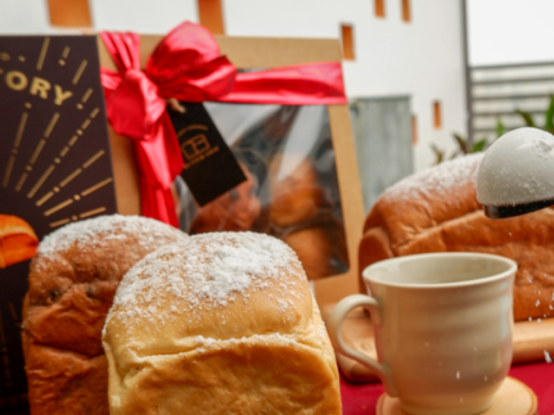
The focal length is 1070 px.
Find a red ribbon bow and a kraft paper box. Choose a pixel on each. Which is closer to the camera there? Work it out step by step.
Red ribbon bow: pixel (192, 84), depth ≈ 67.7 cm
Kraft paper box: pixel (336, 132), depth ≈ 78.9 cm
Compare the depths: 67.7 < 78.9
Closer to the camera: red ribbon bow
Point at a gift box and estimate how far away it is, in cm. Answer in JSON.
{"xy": [238, 141], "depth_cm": 72.9}
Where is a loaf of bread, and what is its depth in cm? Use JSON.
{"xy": [221, 389], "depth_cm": 46.4}
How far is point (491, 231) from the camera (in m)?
0.742
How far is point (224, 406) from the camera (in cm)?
46.5
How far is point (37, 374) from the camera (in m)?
0.534
